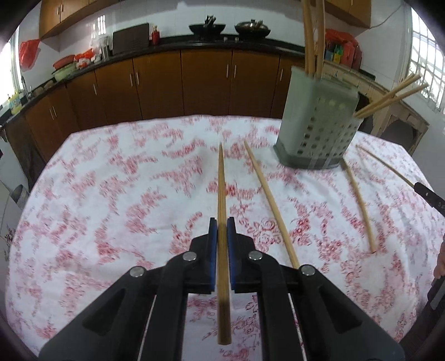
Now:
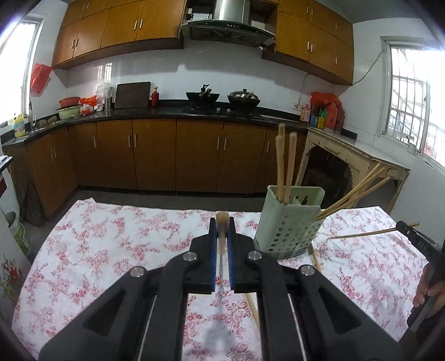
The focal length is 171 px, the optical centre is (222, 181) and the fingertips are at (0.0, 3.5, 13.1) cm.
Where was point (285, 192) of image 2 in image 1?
[316, 64]
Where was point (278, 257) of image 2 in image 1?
[308, 166]
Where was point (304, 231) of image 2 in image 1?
[340, 132]
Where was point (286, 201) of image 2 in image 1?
[319, 76]
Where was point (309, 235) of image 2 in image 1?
[344, 139]
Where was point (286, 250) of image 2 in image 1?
[318, 156]
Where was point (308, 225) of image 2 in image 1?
[344, 122]
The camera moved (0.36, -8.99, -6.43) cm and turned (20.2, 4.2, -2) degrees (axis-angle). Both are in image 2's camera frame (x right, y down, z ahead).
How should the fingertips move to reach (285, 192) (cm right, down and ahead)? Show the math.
In image 1: (316, 64)
Lens distortion: too large to triangulate
Depth by eye ≈ 24.1 cm
Right of the camera ≈ 9.3 cm
Down from the camera ≈ 1.6 cm
Offset = (right, down, depth) - fingertips = (9.3, 1.6, 24.1) - (0.0, 3.5, 13.1) = (9.3, -1.9, 11.0) cm
Is that point where the fingertips would close? no
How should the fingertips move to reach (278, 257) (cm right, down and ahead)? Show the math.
In image 1: (308, 166)
Lens distortion: too large to triangulate
Depth by eye ≈ 31.7 cm
Right of the camera ≈ 11.6 cm
Down from the camera ≈ 15.7 cm
Offset = (right, down, depth) - fingertips = (11.6, 15.7, 31.7) - (0.0, 3.5, 13.1) = (11.6, 12.2, 18.6) cm
Is that point where the fingertips would close? no
